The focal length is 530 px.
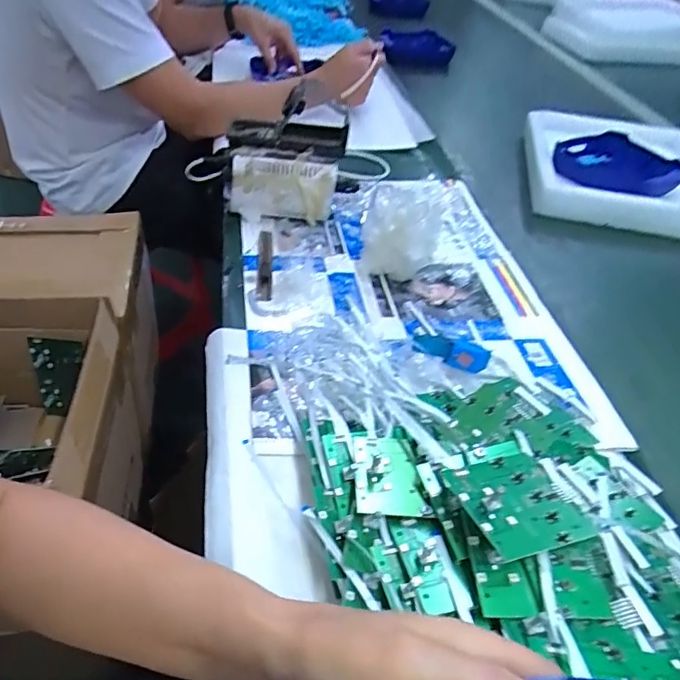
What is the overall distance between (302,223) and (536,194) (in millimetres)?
395

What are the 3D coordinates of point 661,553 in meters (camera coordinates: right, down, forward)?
(0.254, 0.175, 0.454)

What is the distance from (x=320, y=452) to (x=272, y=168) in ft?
1.48

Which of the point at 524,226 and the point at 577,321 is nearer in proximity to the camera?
the point at 577,321

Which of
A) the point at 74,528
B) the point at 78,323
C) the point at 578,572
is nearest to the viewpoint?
the point at 74,528

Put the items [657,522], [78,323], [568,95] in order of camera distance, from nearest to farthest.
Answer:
[657,522], [78,323], [568,95]

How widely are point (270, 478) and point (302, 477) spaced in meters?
0.03

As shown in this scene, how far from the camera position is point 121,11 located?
104.9 centimetres

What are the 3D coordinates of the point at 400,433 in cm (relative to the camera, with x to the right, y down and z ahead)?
(4.8, 8.2, 45.6)

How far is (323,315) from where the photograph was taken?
2.133ft

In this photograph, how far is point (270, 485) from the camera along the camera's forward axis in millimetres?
460

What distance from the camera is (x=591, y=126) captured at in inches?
43.22

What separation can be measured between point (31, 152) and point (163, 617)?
1170 millimetres

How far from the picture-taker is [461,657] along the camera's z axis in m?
0.17

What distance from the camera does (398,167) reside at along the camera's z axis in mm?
992

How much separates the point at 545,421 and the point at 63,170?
1.04 m

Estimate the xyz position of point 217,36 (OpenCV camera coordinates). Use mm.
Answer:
(-307, -721, 1357)

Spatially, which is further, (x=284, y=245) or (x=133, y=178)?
(x=133, y=178)

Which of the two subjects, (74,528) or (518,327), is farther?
(518,327)

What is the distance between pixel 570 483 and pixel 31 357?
70.4 cm

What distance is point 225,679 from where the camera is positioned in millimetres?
226

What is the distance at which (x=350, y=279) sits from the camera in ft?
2.36

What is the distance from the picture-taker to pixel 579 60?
71.49 inches
